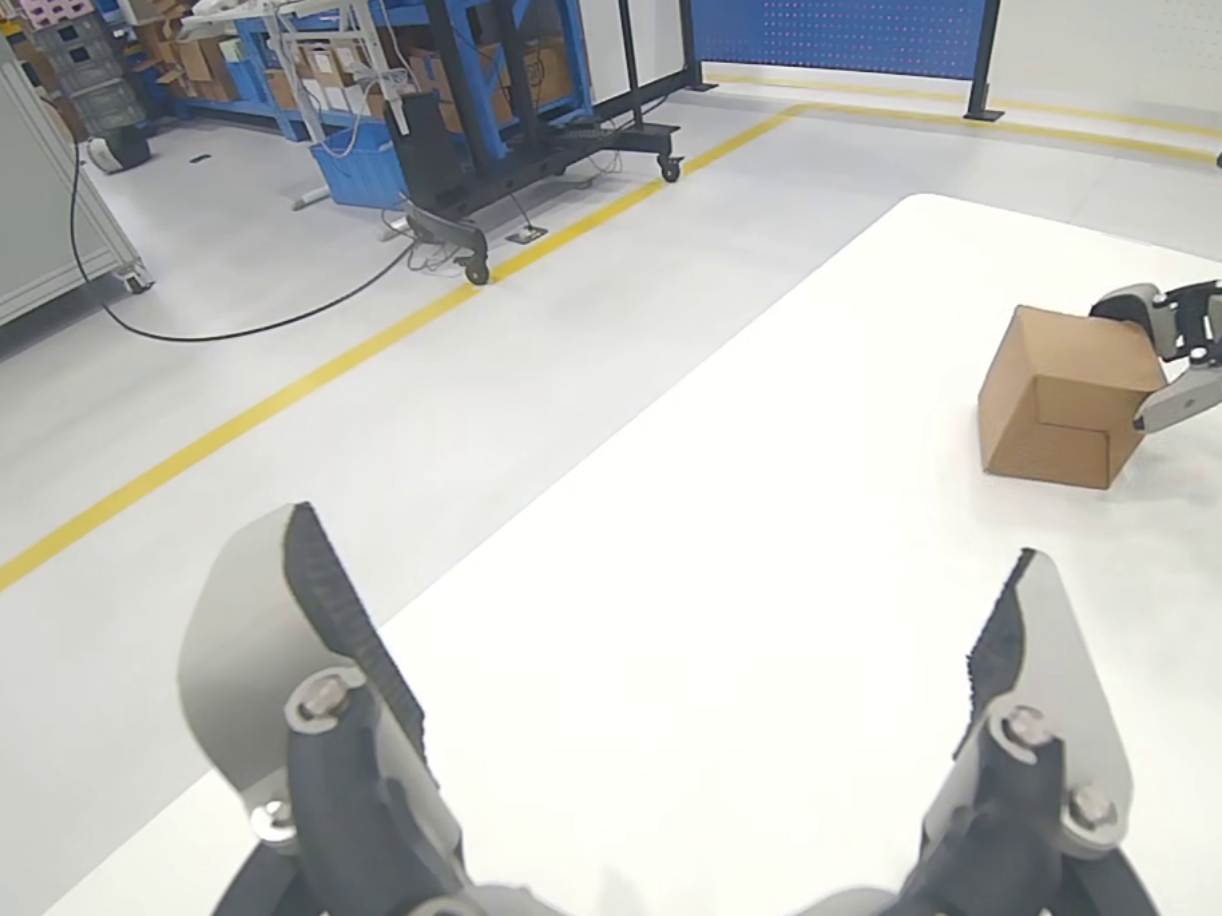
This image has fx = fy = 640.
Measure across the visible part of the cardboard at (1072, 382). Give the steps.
Actual size ~ 10.7 cm
Edges: (1057, 482), (1083, 317)
Size in pixels = sqrt((1083 - 1057)**2 + (482 - 317)**2) = 167 px
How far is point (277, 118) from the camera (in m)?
3.427
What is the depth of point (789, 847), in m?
0.277
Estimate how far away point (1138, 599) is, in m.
0.360
